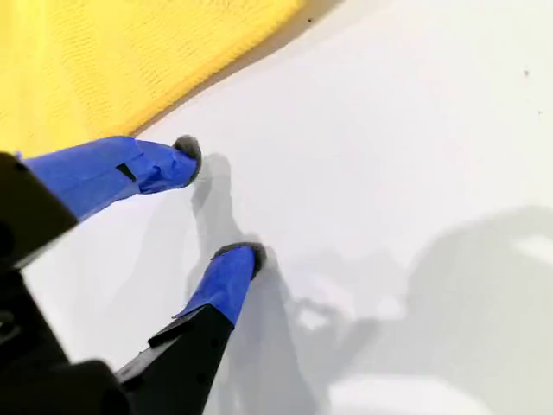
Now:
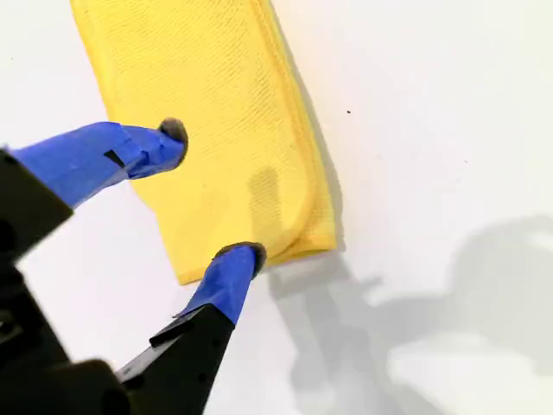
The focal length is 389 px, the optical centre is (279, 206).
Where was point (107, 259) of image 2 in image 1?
out of view
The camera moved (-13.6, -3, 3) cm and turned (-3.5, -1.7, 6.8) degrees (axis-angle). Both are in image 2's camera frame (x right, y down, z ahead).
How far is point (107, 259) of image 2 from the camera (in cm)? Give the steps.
In image 1: out of view, so can't triangulate
Depth ≈ 23.7 cm
